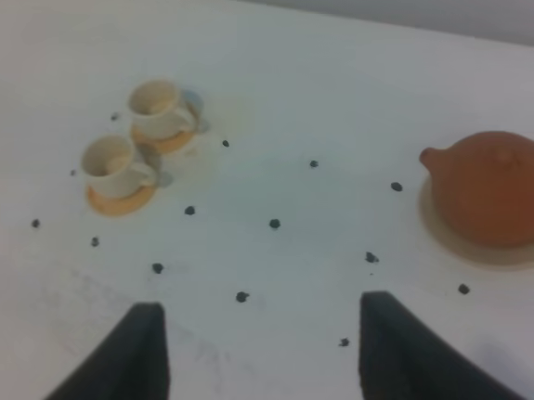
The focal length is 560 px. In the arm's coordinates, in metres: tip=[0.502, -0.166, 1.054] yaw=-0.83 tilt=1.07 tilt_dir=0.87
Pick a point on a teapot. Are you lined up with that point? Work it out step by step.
Teapot: at (492, 187)
Going straight down, the gripper lands: below the image
Offset right in the image ≈ 0.133 m
Offset up in the image ≈ 0.182 m
Image right, in the arm's axes = (cos(yaw), sin(yaw)) = (cos(-0.83), sin(-0.83)) = (0.675, -0.738)
Image up, in the arm's axes = (-sin(yaw), cos(yaw)) = (0.738, 0.675)
Move = offset right × image right + offset up × image up = 0.133 × (0.675, -0.738) + 0.182 × (0.738, 0.675) = (0.224, 0.025) m
New position = tip + move = (0.502, -0.166) + (0.224, 0.025) = (0.726, -0.141) m
Length of the move = √(0.224² + 0.025²) = 0.225 m
Lined up (within 0.02 m)? 0.225 ≥ 0.02, so no
